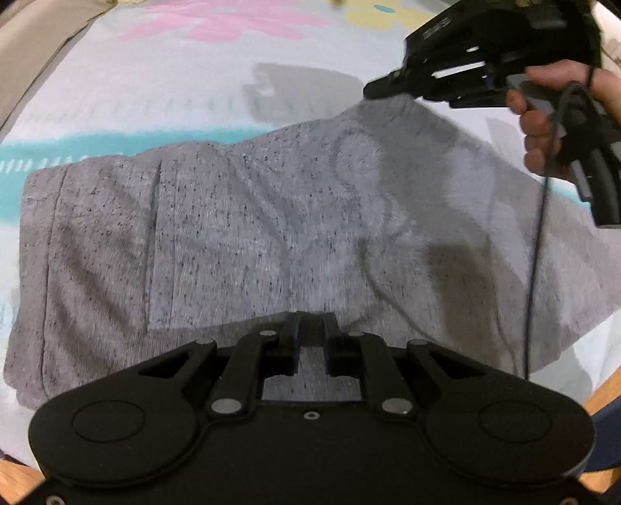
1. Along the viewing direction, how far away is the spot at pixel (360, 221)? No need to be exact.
Roughly 0.20m.
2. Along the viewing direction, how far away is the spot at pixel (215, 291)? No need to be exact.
Roughly 0.16m.
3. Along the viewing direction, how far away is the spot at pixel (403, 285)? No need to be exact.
Roughly 0.19m.
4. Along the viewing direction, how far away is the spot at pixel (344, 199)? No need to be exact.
Roughly 0.20m.
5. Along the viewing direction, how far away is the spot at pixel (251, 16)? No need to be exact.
Roughly 0.30m.
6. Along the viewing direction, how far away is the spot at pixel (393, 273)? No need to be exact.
Roughly 0.19m.
